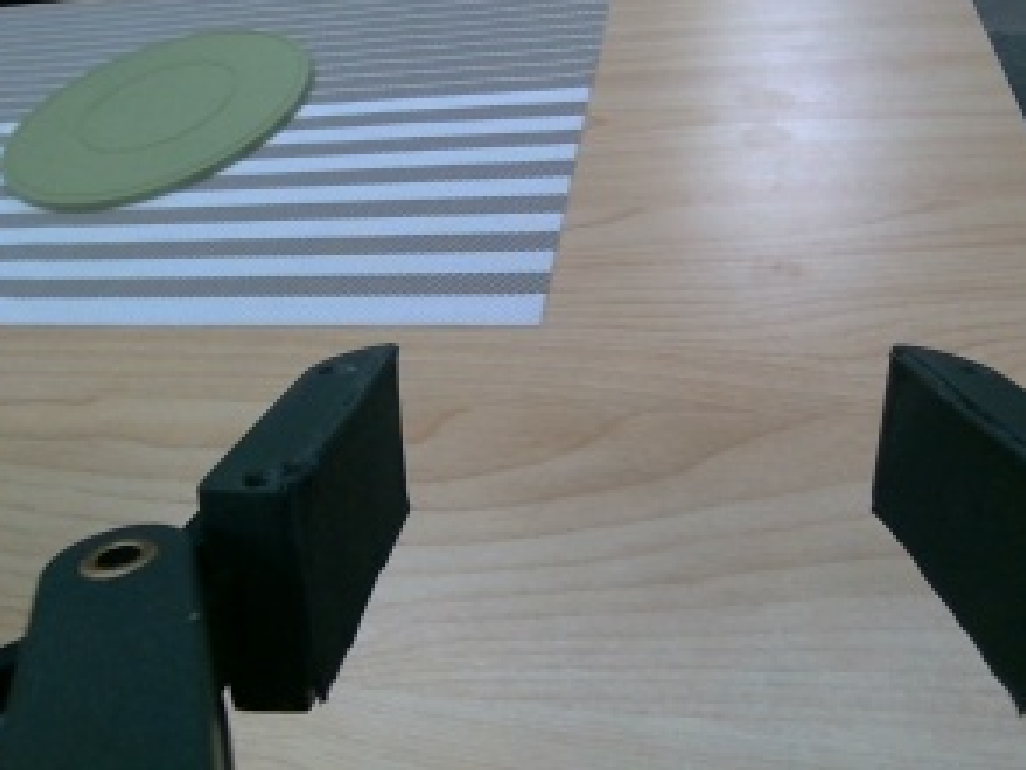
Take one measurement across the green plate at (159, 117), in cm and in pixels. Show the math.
Actual size ≈ 15.8 cm
Edges: (5, 174), (311, 63)
Apparent size = √((311 − 5)² + (174 − 63)²) = 326 px
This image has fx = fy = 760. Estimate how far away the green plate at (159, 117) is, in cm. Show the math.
Distance = focal length × actual size ÷ apparent size = 760 × 15.8 ÷ 326 = 36.8 cm
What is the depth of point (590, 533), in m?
0.207
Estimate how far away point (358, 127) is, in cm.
36.1
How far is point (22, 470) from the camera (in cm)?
25.0
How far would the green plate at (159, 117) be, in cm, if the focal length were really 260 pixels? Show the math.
Distance = focal length × actual size ÷ apparent size = 260 × 15.8 ÷ 326 = 12.6 cm
